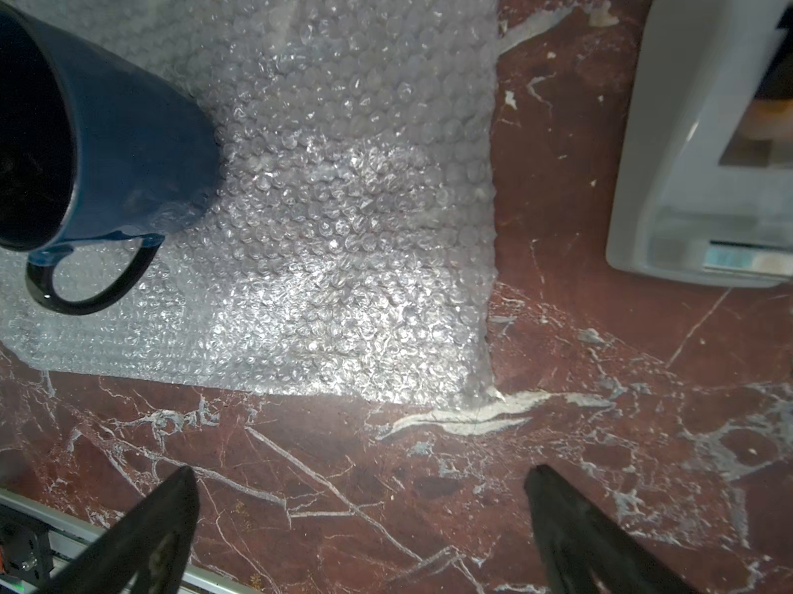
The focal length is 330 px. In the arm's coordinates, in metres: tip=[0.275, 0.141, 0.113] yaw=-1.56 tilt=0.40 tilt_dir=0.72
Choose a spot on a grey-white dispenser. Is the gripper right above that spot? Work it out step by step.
Grey-white dispenser: pixel (717, 155)
Spot straight below the gripper: (412, 356)
Gap right in the image: about 0.107 m
Gap up in the image: about 0.091 m
Image right, in the arm's axes = (cos(yaw), sin(yaw)) = (cos(-1.56), sin(-1.56)) = (0.011, -1.000)
Image up, in the arm's axes = (-sin(yaw), cos(yaw)) = (1.000, 0.011)
Move = gap right * image right + gap up * image up = 0.107 * (0.011, -1.000) + 0.091 * (1.000, 0.011) = (0.092, -0.106) m
Goal = tip + move = (0.275, 0.141) + (0.092, -0.106) = (0.367, 0.035) m
Length of the move = sqrt(0.092^2 + (-0.106)^2) = 0.140 m
Lined up (within 0.02 m)? 0.140 >= 0.02, so no
